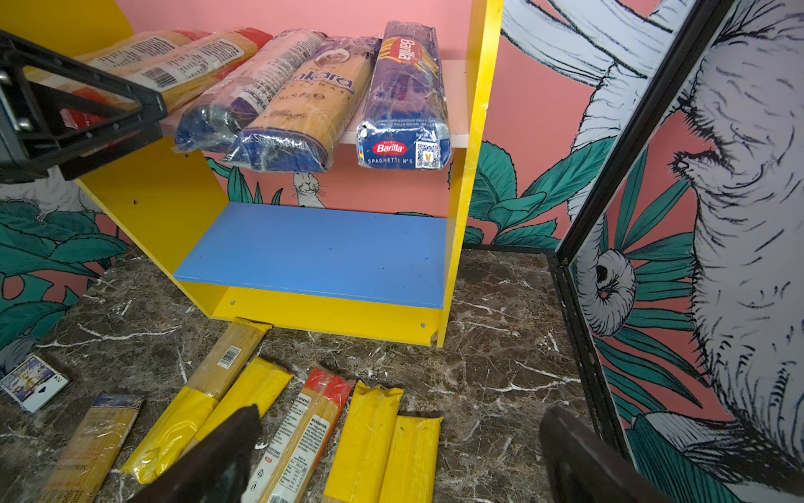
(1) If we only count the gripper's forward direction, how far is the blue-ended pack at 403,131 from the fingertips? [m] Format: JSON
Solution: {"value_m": 0.160}
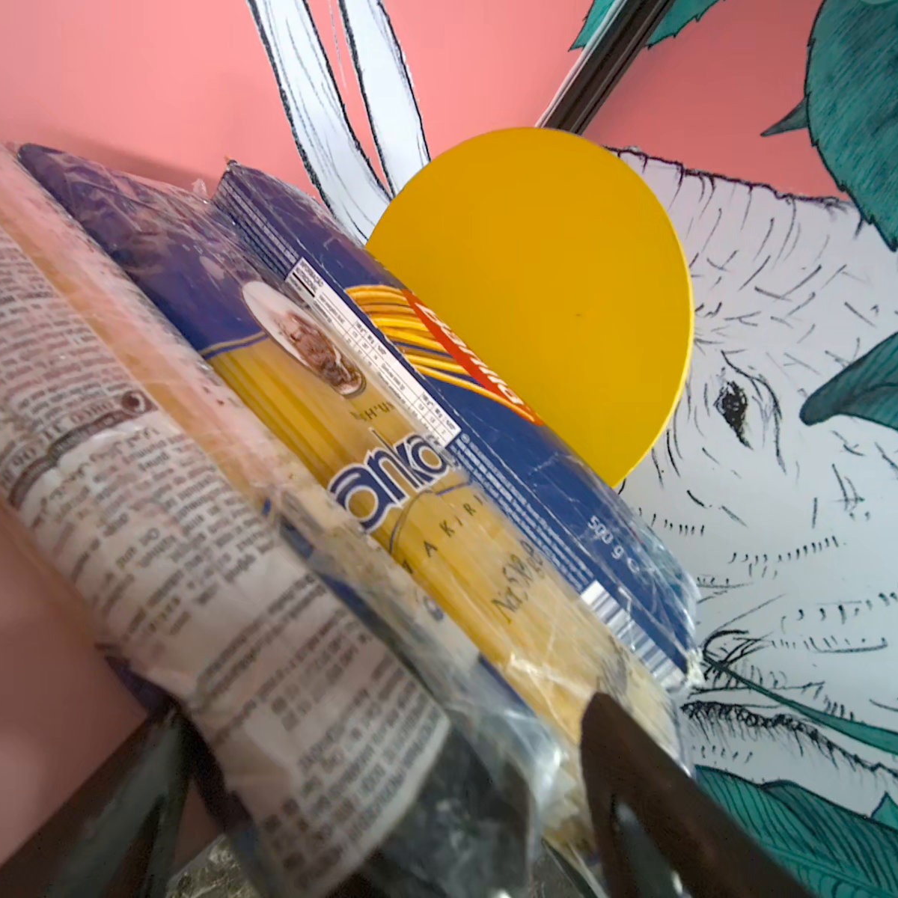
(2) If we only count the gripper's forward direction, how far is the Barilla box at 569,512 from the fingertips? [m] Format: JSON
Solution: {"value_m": 0.084}
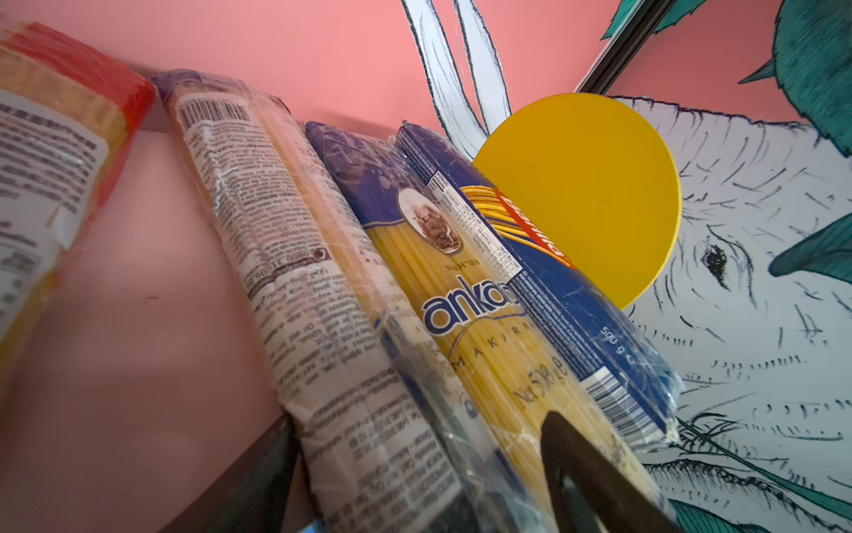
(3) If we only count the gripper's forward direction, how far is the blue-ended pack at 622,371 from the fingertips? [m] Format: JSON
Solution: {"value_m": 0.059}
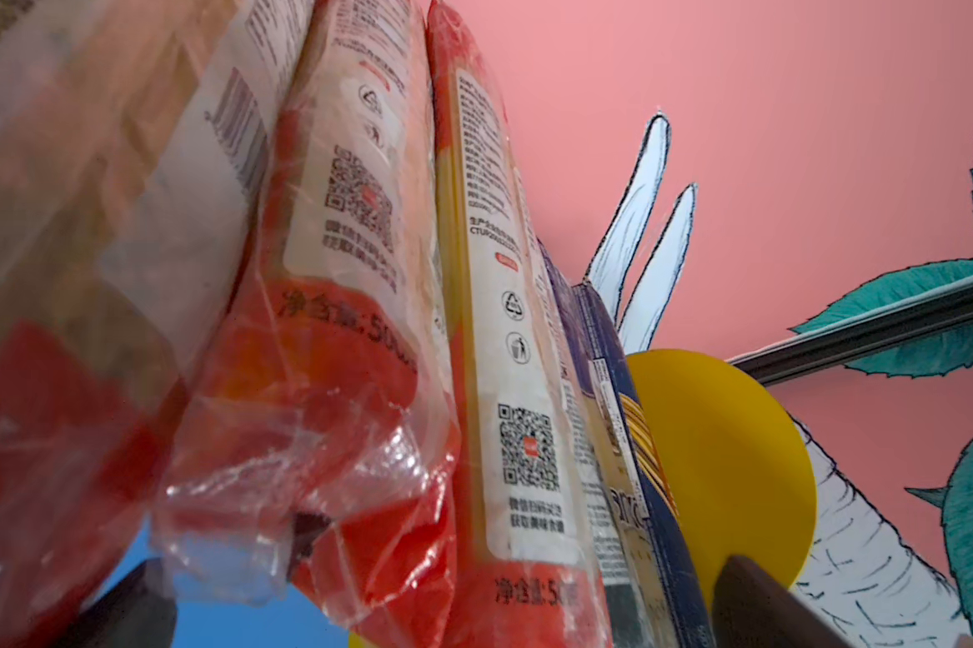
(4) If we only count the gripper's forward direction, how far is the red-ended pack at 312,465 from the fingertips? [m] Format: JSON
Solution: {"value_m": 0.005}
